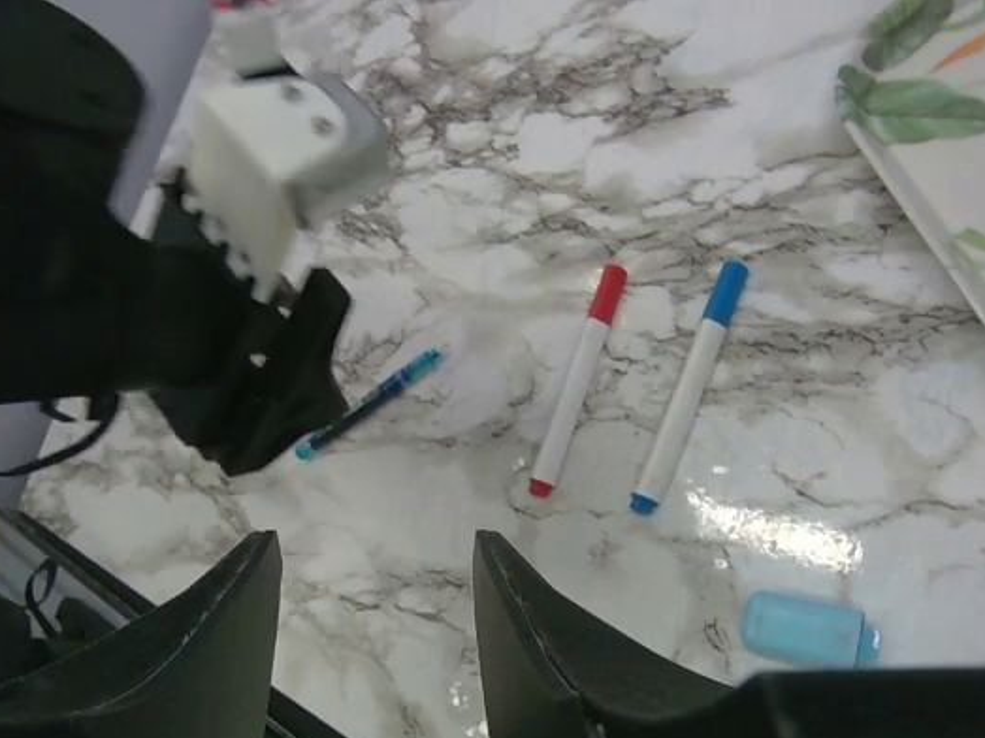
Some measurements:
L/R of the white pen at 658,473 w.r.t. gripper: right
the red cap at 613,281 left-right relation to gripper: right
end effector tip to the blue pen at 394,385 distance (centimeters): 30.2
